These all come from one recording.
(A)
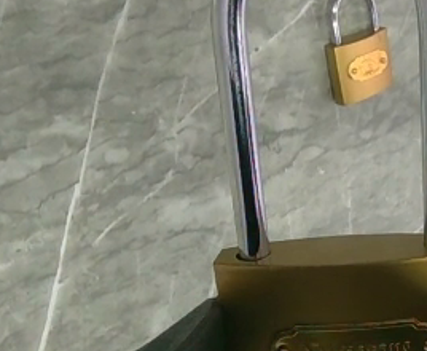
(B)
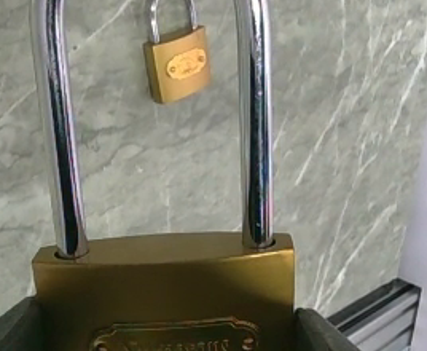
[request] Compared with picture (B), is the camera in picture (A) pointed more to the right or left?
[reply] Left
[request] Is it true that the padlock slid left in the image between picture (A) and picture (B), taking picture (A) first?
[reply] Yes
